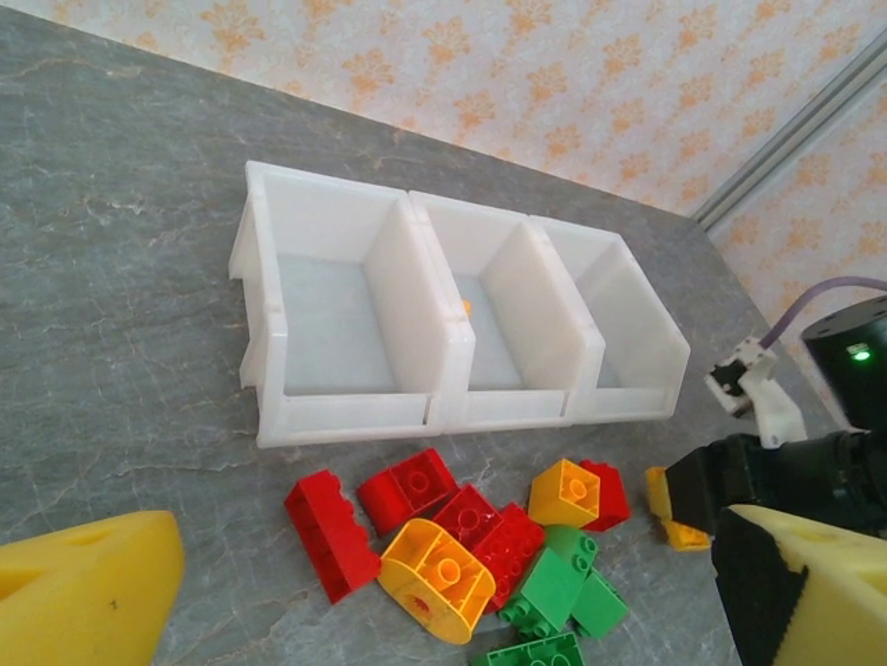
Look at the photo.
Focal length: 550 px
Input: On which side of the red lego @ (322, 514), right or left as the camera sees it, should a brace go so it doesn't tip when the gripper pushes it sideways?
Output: left
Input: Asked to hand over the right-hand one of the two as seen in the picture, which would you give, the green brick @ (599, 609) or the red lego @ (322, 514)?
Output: the green brick
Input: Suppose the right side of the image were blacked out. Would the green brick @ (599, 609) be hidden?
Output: yes
